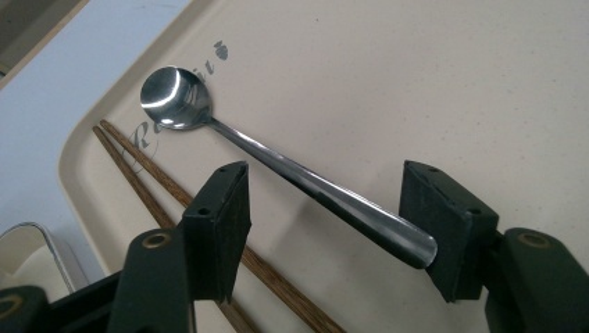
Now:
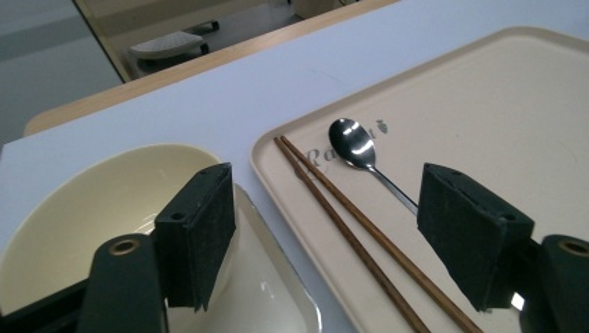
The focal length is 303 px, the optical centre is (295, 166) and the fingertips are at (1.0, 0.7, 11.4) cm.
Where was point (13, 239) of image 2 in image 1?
out of view
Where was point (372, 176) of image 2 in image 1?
[211, 132]
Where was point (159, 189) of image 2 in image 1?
out of view
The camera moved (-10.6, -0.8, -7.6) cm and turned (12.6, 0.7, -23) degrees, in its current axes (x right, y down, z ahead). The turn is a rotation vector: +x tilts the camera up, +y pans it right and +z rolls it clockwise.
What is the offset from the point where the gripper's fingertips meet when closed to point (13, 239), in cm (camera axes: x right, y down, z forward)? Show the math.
In image 1: out of view, so can't triangulate
Estimated depth ≈ 15.5 cm
Right of the camera ≈ -14.6 cm
Down from the camera ≈ 3.8 cm
From the fingertips = (right, down, depth) - fingertips = (-14.6, 3.8, 15.5) - (1.0, 0.7, 11.4) = (-15.6, 3.1, 4.1) cm
Between the fingers? no
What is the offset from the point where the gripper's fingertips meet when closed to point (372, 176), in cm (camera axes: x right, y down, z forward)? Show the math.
In image 1: (211, 132)
Lens distortion: small
Without the rotation = (211, 132) rotated by (-12.6, -0.7, 23) degrees = (215, 166)
Disparity in x = 215 - 372 = -157 px
Pixels from centre = 215 - 295 = -80 px
Depth = (focal length * move right - pixels from centre * move ahead) / disparity = (303 * (-10.6) - (-80) * (-7.6)) / (-157) = (-3211.8 - 608) / (-157) = -3819.8 / (-157) = 24.3 cm
Right of the camera = (x - centre x) * depth / focal length = (372 - 295) * 24.3 / 303 = 6.2 cm
Down from the camera = (y - centre y) * depth / focal length = (176 - 166) * 24.3 / 303 = 0.8 cm
From the fingertips = (right, down, depth) - fingertips = (6.2, 0.8, 24.3) - (1.0, 0.7, 11.4) = (5.2, 0.1, 12.9) cm
Between the fingers? no
